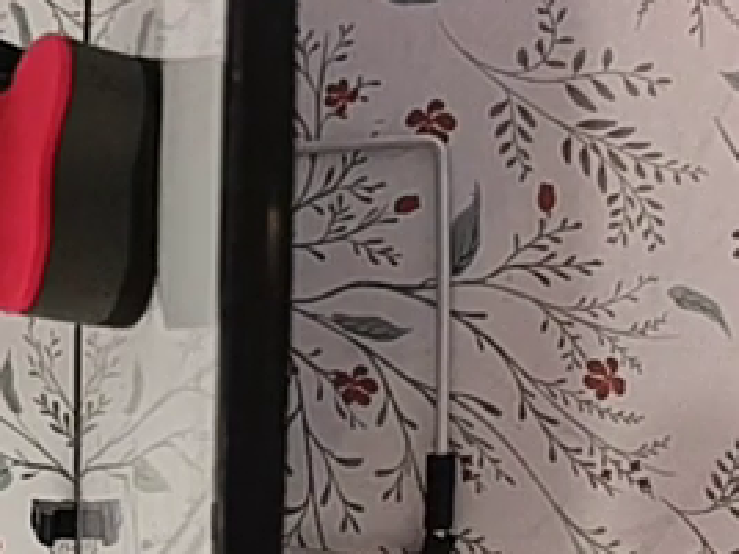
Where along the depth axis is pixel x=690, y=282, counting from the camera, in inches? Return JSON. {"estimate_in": 11.6}
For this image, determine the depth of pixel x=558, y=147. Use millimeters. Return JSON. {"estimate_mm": 309}
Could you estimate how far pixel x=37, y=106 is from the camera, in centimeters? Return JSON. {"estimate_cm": 11.6}
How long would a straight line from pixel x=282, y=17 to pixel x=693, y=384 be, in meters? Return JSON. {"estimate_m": 0.252}
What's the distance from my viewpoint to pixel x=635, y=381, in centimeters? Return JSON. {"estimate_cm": 30.1}
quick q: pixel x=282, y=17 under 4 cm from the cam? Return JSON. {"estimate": false}
